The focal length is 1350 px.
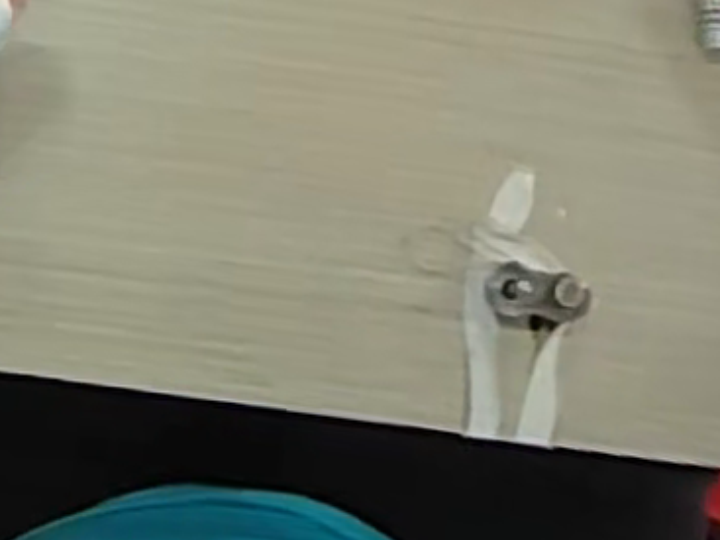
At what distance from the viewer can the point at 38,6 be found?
0.303 m

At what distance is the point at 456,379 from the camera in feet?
1.036

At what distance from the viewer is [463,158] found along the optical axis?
0.318m

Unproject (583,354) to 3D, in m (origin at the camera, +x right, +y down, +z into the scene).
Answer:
(0.051, 0.020, 0.321)

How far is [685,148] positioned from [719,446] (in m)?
0.070

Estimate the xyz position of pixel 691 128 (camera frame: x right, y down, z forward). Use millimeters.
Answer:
(76, -33, 322)

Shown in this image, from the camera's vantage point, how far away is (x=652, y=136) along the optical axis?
321mm

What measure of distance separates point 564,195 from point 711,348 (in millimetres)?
50

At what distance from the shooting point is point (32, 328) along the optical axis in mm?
302

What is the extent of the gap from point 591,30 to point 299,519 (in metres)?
0.177

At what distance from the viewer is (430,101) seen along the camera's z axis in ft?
1.042

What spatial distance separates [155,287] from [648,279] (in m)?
0.114

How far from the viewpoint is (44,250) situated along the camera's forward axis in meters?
0.305

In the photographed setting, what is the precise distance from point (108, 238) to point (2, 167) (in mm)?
29

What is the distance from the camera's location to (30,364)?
0.987 ft

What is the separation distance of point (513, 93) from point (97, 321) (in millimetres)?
110

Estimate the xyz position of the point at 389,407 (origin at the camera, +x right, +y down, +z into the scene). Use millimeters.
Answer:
(6, 32, 316)

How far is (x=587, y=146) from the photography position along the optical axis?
320 millimetres
